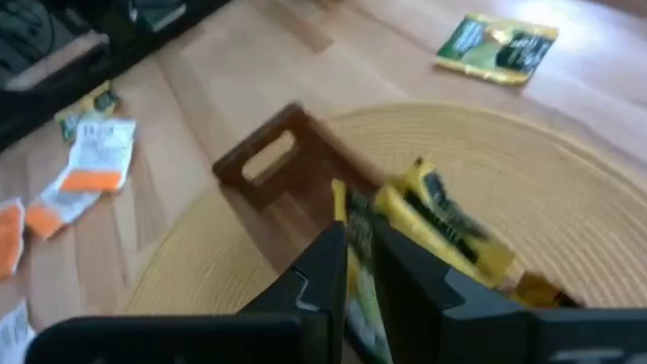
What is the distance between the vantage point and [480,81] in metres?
0.271

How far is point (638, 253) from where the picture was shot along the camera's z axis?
7.03 inches

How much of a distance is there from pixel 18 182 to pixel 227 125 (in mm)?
263

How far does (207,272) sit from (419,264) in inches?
8.46

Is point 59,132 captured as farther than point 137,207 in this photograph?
Yes

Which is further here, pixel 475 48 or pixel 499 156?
pixel 475 48

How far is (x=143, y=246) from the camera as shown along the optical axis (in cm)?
29.2

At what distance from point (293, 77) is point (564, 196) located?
248 millimetres

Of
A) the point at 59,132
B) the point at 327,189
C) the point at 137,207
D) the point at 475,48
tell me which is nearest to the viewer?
the point at 327,189

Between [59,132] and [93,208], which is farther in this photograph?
[59,132]

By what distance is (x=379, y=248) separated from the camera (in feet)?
0.304

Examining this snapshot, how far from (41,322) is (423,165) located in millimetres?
316

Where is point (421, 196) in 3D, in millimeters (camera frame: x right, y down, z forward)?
(41, 6, 150)

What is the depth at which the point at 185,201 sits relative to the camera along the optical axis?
304 millimetres

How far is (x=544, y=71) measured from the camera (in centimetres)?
25.7

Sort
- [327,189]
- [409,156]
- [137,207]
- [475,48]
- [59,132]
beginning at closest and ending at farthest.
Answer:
[327,189] → [409,156] → [475,48] → [137,207] → [59,132]

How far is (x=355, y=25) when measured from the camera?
0.360 metres

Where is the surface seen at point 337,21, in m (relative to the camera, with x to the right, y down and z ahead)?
(0.015, -0.169, 0.373)

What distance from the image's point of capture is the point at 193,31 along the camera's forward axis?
0.463 meters

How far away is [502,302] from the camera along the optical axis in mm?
61

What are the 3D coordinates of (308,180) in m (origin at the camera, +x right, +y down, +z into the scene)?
(-0.010, -0.001, 0.236)

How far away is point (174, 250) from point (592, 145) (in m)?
0.299

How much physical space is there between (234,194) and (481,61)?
215mm
